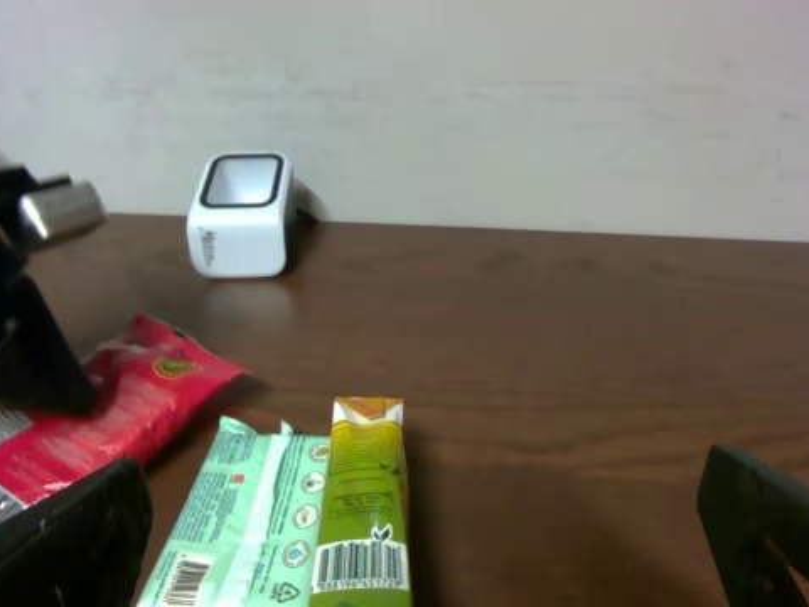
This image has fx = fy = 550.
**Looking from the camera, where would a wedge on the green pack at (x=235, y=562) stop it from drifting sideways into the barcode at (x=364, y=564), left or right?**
right

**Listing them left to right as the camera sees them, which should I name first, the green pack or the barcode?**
the green pack

